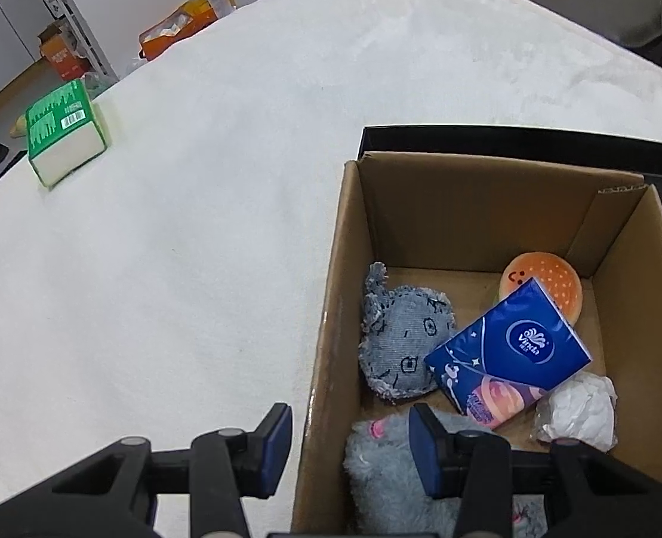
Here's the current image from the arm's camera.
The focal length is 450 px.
Need depth of the crumpled white paper ball located at column 579, row 408 from the camera. Roughly is fine.

The distance from the camera to the crumpled white paper ball located at column 579, row 408 is 19 cm.

What's the z-distance of the grey fluffy toy located at column 388, row 477 from the camera? Roughly is fine.

The grey fluffy toy located at column 388, row 477 sits 16 cm from the camera.

what is distance between the open cardboard box located at column 334, row 292 and the blue tissue pack located at column 507, row 351
Roughly is fine.

From the open cardboard box located at column 334, row 292 to the blue tissue pack located at column 507, row 351 it is 9 cm.

Which is farther away in this picture, point column 516, row 77 or the open cardboard box located at column 334, row 292?

Of point column 516, row 77 and the open cardboard box located at column 334, row 292, the one with the larger depth is point column 516, row 77.

Depth estimate for the blue tissue pack located at column 507, row 351, please. Roughly is fine.

The camera sees the blue tissue pack located at column 507, row 351 at a depth of 20 cm.

Where along the depth axis is the denim plush located at column 403, row 343, counting from the camera? Roughly is fine.

The denim plush located at column 403, row 343 sits 22 cm from the camera.

Does point column 652, row 40 lie beyond 20 cm of the camera?

Yes

Distance of point column 390, row 29 from the lens? Roughly is fine.

From where the picture was taken, point column 390, row 29 is about 47 cm away.

